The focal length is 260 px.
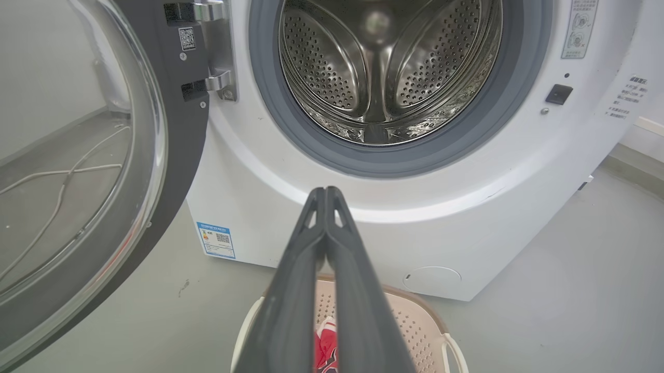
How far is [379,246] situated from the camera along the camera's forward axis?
470 millimetres

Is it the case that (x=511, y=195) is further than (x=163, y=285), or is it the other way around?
(x=163, y=285)

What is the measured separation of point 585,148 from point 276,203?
0.44 metres

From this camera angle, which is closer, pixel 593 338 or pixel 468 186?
pixel 468 186

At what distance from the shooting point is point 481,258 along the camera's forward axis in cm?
45.9

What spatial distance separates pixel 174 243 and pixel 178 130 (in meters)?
0.45

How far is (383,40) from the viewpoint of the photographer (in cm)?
61.9

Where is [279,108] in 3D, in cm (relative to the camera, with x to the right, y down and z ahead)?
(-7.0, -9.8, 35.0)

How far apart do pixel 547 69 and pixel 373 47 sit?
430mm

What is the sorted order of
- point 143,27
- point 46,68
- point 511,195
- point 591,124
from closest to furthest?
point 46,68 → point 143,27 → point 591,124 → point 511,195

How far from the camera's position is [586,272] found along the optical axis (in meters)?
0.69

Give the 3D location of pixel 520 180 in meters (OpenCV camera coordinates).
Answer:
(0.263, 0.001, 0.348)

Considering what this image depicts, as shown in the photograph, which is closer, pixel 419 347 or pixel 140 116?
pixel 140 116

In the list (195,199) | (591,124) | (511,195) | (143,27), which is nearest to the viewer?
(143,27)

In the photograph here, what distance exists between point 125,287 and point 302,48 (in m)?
0.69

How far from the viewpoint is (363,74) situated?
2.209 feet

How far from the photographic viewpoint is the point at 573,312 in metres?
0.59

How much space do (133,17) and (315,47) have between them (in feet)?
1.69

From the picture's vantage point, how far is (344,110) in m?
0.74

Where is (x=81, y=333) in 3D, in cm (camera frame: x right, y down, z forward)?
(-46.3, 28.7, 44.8)

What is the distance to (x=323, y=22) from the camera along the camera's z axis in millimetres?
612

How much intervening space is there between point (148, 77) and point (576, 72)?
41.3 centimetres

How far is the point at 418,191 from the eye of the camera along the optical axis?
1.329ft
